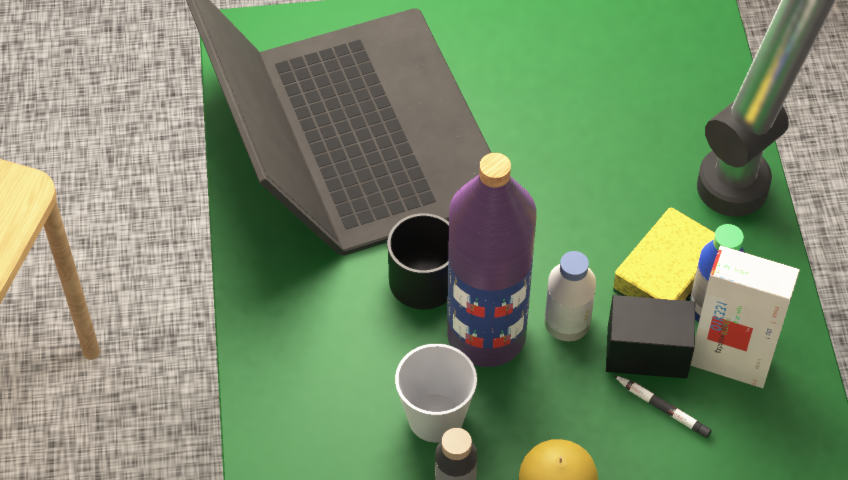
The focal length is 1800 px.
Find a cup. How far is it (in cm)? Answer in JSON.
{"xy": [435, 389], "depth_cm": 194.9}
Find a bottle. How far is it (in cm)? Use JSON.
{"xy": [456, 456], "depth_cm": 182.1}
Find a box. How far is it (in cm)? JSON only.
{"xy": [742, 316], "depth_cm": 186.9}
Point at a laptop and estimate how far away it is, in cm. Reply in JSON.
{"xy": [349, 122], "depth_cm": 215.7}
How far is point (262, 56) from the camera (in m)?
2.215
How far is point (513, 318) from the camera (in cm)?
191.1
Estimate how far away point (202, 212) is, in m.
3.110
